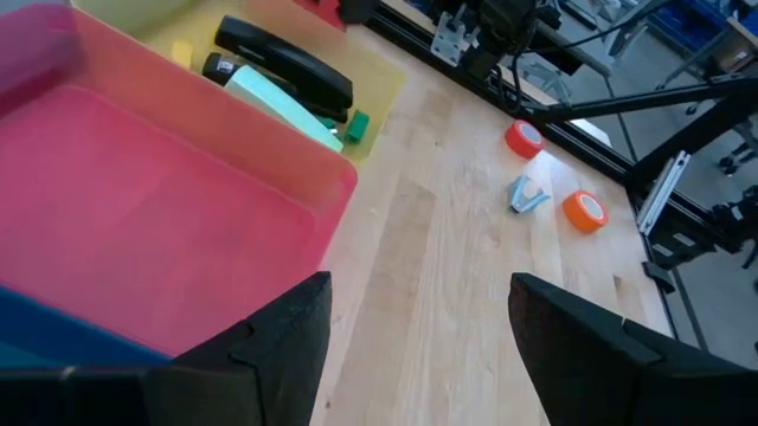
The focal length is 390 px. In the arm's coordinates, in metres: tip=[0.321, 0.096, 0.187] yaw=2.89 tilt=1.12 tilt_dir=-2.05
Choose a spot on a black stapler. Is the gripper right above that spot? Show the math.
Black stapler: pixel (312, 82)
Going straight down, the gripper lands: below the picture
Error right in the picture ≈ -0.030 m
Error up in the picture ≈ 0.309 m
Picture right, in the arm's axes = (cos(yaw), sin(yaw)) = (cos(2.89), sin(2.89)) = (-0.969, 0.249)
Picture up, in the arm's axes = (-sin(yaw), cos(yaw)) = (-0.249, -0.969)
Move = error right · picture right + error up · picture up = -0.030 · (-0.969, 0.249) + 0.309 · (-0.249, -0.969) = (-0.048, -0.307) m
Goal = tip + move = (0.321, 0.096) + (-0.048, -0.307) = (0.273, -0.211) m
Distance to move = √((-0.048)² + (-0.307)²) = 0.311 m
Lined up (within 0.02 m)? 0.311 ≥ 0.02, so no
